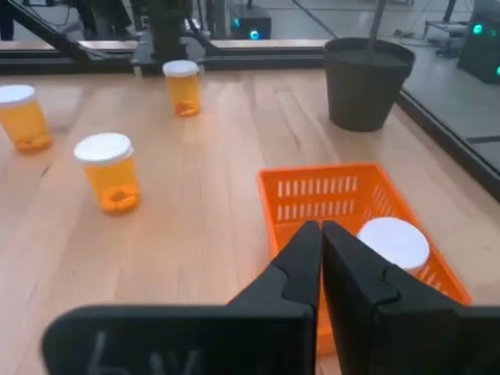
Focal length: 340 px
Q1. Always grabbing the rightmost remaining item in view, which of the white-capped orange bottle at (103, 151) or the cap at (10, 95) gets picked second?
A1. The cap

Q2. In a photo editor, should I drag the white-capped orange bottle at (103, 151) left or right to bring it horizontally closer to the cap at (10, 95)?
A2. Left

